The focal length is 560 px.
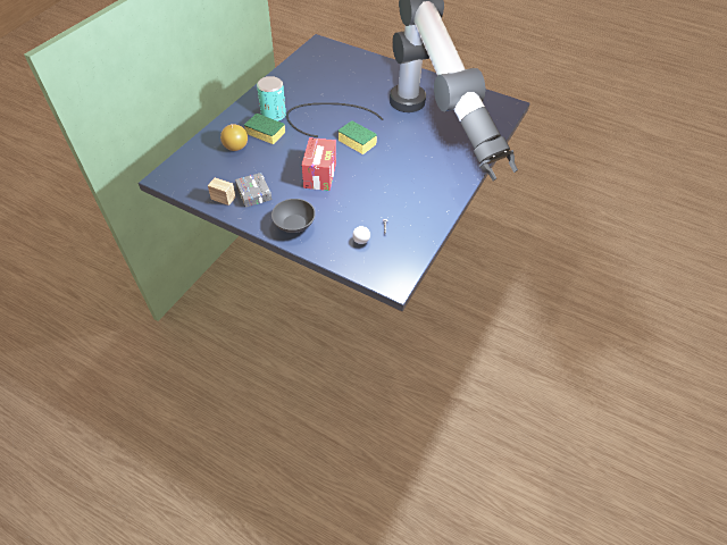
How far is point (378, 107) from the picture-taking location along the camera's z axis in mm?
1721

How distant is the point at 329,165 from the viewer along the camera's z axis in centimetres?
143.6

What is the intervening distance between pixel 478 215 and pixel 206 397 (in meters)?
1.432

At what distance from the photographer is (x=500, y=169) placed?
2784 mm

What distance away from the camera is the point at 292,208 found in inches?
56.14

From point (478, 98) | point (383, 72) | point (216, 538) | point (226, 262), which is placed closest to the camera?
point (478, 98)

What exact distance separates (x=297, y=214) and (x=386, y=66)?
732 mm

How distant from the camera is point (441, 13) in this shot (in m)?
1.467

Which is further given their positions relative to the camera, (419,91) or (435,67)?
(419,91)

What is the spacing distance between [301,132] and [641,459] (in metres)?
1.551

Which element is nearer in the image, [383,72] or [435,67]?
[435,67]

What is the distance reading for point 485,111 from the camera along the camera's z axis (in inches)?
50.86

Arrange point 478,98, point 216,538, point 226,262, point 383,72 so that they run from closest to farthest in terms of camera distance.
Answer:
point 478,98 → point 216,538 → point 383,72 → point 226,262

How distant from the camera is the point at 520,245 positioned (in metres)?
2.477

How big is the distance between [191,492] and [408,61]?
4.866 feet

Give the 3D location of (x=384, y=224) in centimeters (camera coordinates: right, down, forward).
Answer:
(5.3, -12.1, 140.7)

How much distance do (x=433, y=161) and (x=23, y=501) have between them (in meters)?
1.648

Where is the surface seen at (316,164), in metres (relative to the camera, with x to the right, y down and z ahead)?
(-0.121, -0.278, 1.432)

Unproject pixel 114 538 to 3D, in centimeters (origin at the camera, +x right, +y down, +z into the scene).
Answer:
(-76.0, 81.1, 170.5)

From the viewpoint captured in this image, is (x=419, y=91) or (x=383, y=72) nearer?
(x=419, y=91)

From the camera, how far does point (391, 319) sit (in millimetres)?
2220

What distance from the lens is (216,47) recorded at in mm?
1855

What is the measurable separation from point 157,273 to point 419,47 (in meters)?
1.220
